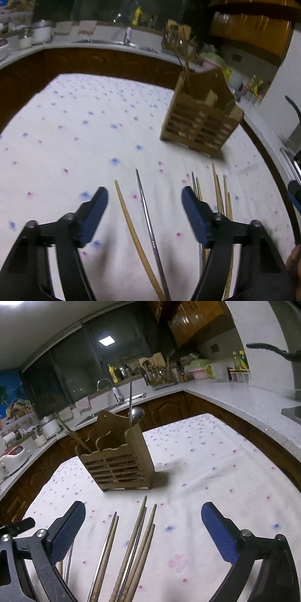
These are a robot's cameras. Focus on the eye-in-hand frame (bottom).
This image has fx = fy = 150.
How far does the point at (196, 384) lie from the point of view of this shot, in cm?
Depth: 112.3 cm.
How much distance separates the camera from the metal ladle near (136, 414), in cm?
Roughly 30.4 cm from the viewpoint.
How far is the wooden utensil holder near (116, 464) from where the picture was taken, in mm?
I'd estimate 302 mm.
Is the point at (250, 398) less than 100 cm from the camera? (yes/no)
Yes
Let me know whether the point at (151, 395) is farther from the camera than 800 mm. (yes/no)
Yes
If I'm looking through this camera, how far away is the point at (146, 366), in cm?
It's 140.7 cm away.
